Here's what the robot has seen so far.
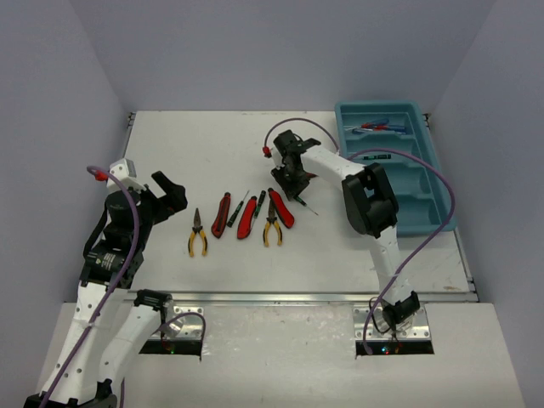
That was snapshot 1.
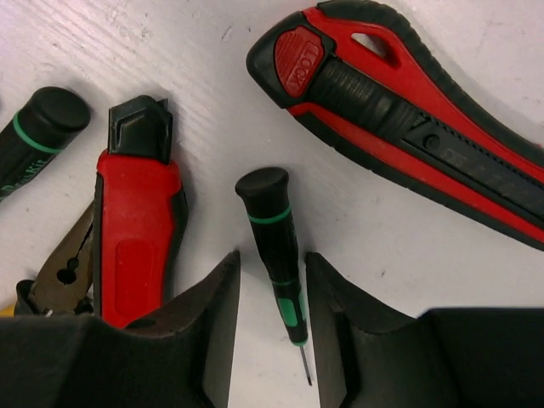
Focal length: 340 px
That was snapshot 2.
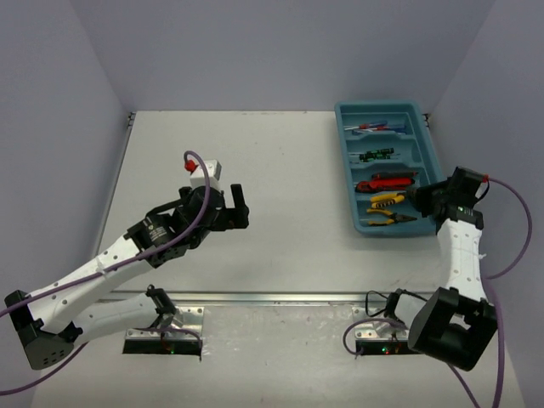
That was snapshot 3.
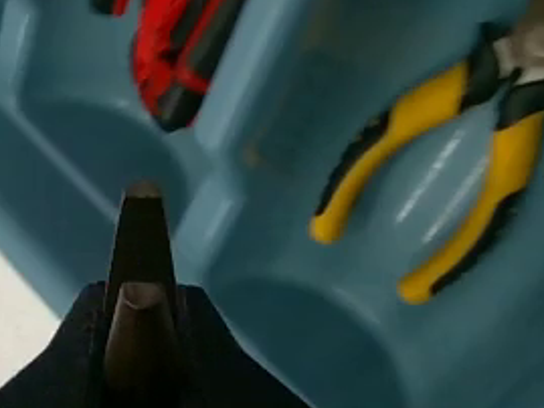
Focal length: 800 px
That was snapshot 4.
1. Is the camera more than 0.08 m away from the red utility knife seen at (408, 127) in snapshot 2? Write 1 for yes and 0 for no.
1
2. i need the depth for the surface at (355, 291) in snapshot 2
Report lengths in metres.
Depth: 0.095 m.
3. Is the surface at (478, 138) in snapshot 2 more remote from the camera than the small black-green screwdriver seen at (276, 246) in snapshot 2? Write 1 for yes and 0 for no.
0
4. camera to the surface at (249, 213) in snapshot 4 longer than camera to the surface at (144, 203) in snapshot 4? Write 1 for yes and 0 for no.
1
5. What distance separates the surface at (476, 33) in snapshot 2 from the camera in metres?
Looks like 0.102 m.
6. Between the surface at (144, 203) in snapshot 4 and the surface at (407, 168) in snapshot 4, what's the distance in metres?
Approximately 0.165 m.
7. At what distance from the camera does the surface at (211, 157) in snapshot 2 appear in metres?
Around 0.124 m.
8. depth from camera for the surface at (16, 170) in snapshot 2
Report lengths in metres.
It's about 0.113 m away.
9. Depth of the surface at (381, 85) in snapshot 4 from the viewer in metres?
Depth: 0.280 m.
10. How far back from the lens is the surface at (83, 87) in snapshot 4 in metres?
Maybe 0.354 m.
